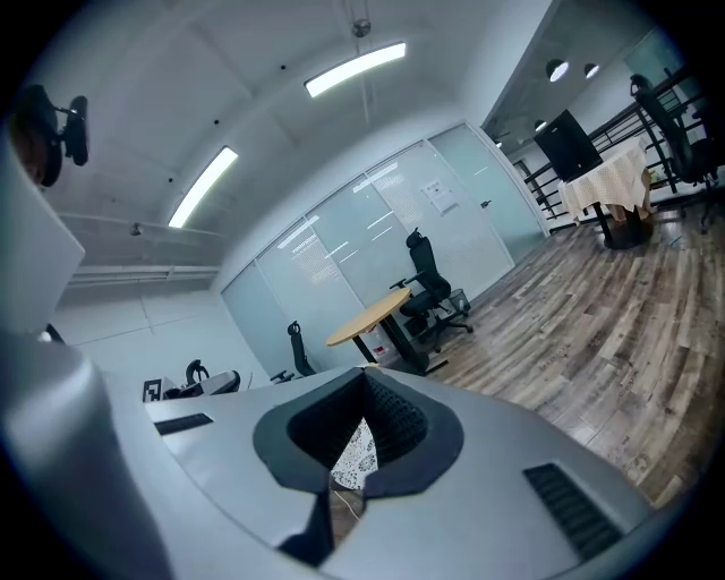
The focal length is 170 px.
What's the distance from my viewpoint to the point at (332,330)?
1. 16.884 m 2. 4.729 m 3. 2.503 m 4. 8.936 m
3
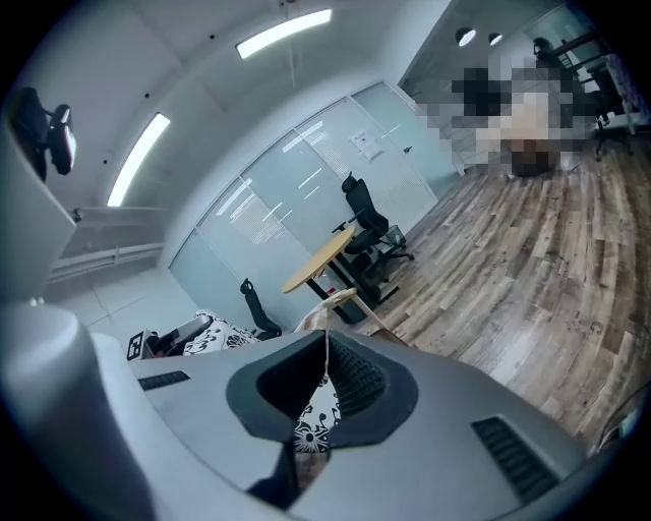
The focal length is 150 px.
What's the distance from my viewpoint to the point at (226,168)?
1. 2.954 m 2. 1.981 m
2
